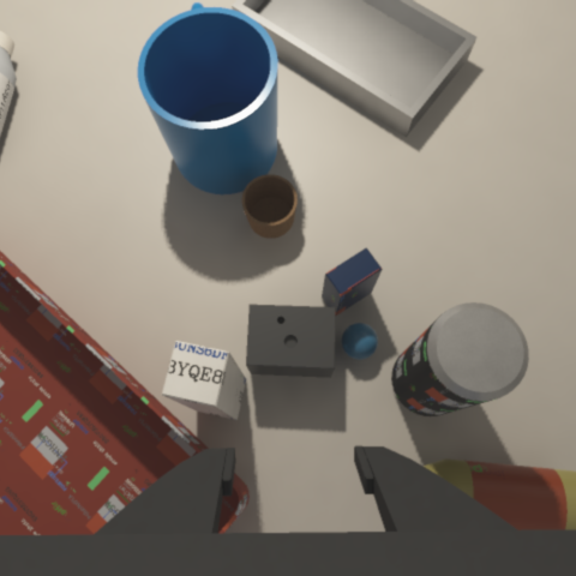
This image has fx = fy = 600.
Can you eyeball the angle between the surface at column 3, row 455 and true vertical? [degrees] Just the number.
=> 90
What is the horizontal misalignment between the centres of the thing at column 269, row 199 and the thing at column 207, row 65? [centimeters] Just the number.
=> 7.5
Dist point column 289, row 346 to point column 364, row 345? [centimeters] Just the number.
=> 5.6
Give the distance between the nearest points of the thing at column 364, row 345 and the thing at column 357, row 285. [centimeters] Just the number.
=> 1.4
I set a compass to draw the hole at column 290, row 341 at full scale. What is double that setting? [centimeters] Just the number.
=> 0.9
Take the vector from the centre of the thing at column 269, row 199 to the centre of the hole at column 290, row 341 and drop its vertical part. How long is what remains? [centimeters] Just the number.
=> 11.3
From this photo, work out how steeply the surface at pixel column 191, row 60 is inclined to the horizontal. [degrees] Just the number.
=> 88
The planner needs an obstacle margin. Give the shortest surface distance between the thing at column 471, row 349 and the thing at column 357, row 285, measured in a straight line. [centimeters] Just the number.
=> 5.1
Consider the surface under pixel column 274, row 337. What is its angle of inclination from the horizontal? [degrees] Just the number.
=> 0
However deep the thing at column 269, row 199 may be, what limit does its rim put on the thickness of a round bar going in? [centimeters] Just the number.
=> 3.8
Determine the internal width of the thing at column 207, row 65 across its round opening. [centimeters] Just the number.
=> 8.6
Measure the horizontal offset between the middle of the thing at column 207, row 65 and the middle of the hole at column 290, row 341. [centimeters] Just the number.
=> 18.4
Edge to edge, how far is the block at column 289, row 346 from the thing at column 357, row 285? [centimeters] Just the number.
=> 0.5
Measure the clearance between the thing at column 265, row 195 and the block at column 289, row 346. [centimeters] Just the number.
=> 6.4
